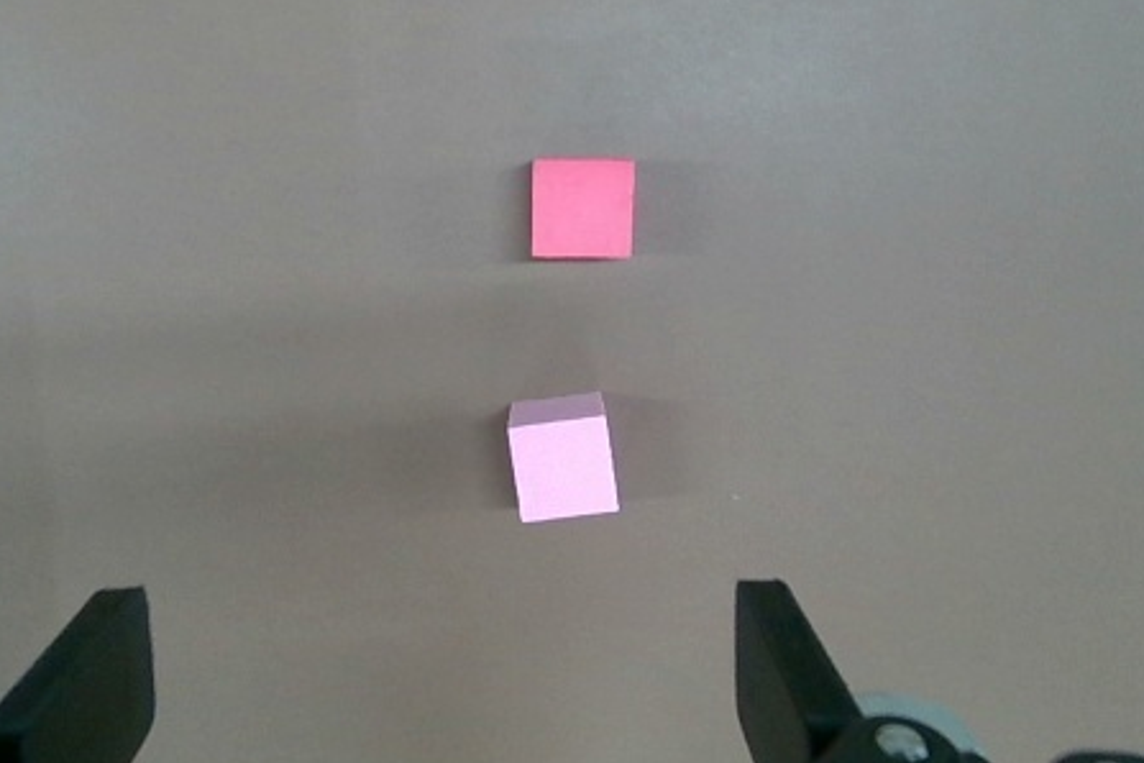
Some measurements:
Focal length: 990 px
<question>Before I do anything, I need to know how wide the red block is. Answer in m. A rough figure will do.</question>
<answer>roughly 0.06 m</answer>
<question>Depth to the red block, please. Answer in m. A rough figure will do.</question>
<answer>Roughly 0.59 m from the viewpoint.</answer>
